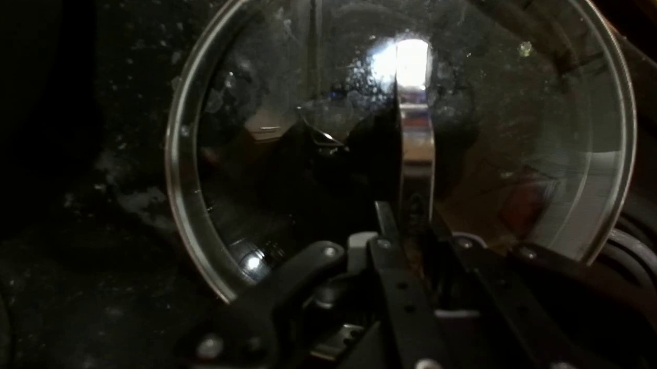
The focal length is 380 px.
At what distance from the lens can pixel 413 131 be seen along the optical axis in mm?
158

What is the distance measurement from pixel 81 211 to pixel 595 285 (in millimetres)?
253

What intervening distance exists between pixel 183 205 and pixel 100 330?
0.449ft

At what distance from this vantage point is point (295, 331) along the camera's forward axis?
10.2cm

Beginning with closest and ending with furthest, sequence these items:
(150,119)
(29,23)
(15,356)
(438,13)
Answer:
(29,23) < (438,13) < (150,119) < (15,356)

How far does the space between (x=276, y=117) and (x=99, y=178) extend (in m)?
0.109

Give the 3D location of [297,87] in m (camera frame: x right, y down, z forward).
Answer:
(-0.016, -0.051, 0.202)

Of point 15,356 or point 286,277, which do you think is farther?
point 15,356

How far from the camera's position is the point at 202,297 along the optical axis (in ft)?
0.839

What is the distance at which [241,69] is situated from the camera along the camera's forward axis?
0.646 feet

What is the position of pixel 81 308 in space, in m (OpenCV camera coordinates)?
(-0.164, 0.083, 0.255)

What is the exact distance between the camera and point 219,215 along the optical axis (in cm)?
21.7

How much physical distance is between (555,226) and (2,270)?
13.14 inches

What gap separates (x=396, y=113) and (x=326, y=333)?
10.2 cm

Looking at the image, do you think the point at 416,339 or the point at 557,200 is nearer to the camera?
the point at 416,339

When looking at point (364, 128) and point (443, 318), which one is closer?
point (443, 318)

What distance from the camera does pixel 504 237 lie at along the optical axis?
0.719 feet

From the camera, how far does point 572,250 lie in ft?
0.659

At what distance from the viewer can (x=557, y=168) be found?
0.693 feet

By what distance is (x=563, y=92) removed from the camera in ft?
0.659

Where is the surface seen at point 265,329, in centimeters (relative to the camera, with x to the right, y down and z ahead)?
(-1.5, 3.4, 8.9)

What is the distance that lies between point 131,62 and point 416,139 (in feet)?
0.493

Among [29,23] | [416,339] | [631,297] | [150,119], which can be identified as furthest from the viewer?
[150,119]
